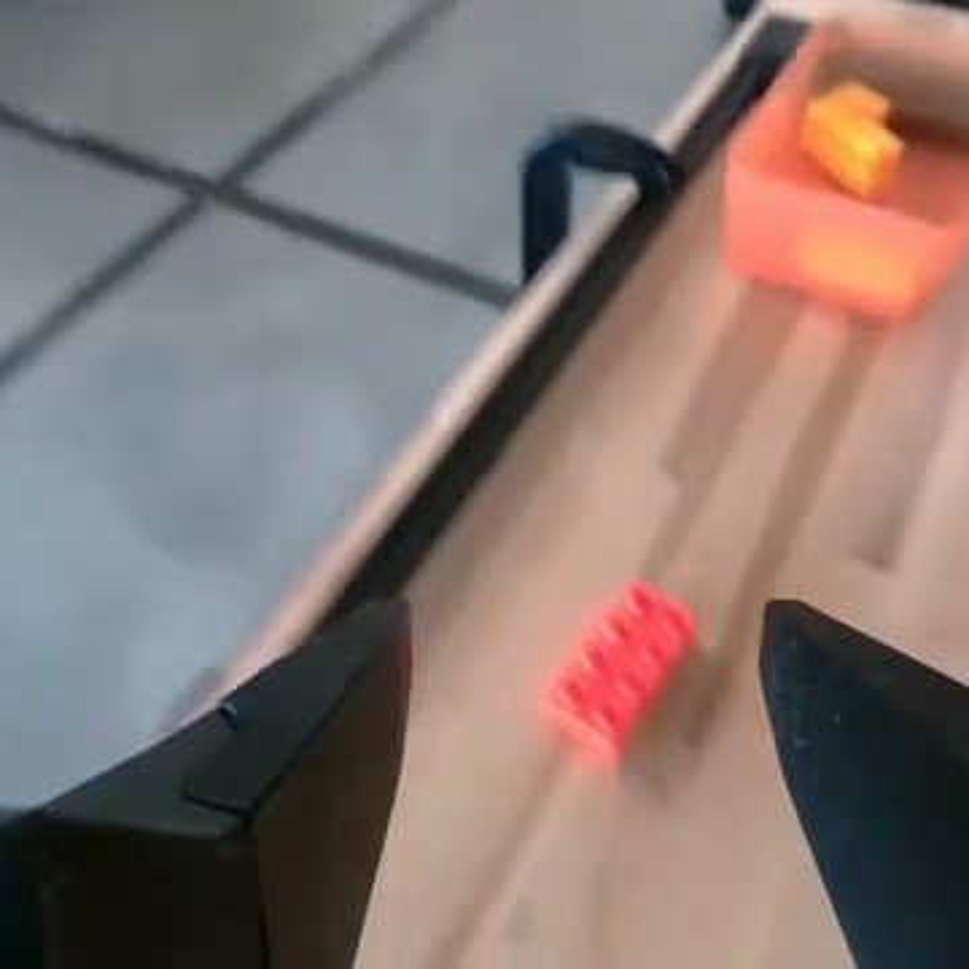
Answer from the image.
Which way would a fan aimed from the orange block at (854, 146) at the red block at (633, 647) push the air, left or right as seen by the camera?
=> Left.
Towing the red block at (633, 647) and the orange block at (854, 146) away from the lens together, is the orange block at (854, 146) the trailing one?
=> No.
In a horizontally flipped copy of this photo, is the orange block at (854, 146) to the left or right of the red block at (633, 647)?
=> Left.
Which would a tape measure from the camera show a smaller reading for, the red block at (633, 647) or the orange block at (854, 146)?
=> The red block.
